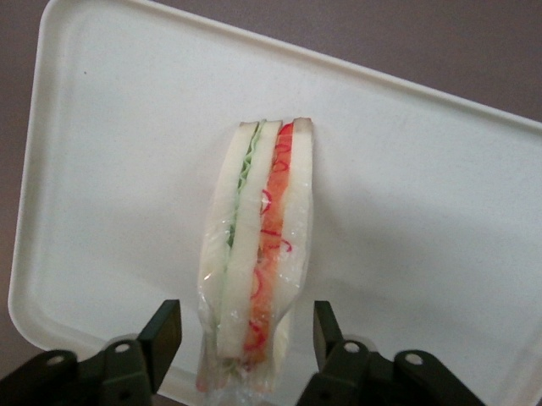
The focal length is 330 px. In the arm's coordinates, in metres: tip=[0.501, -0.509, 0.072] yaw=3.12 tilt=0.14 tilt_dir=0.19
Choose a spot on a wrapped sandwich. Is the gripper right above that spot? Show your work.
Wrapped sandwich: at (258, 254)
Going straight down, the gripper lands at: (249, 312)
Gap right in the image ≈ 0.007 m
Gap up in the image ≈ 0.035 m
Image right, in the arm's axes = (cos(yaw), sin(yaw)) = (cos(3.12), sin(3.12)) = (-1.000, 0.022)
Image up, in the arm's axes = (-sin(yaw), cos(yaw)) = (-0.022, -1.000)
Move = gap right × image right + gap up × image up = 0.007 × (-1.000, 0.022) + 0.035 × (-0.022, -1.000) = (-0.008, -0.035) m
Target = tip + move = (0.501, -0.509) + (-0.008, -0.035) = (0.493, -0.544) m
Distance to move = √((-0.008)² + (-0.035)²) = 0.036 m
Lined up (within 0.02 m)? 0.036 ≥ 0.02, so no
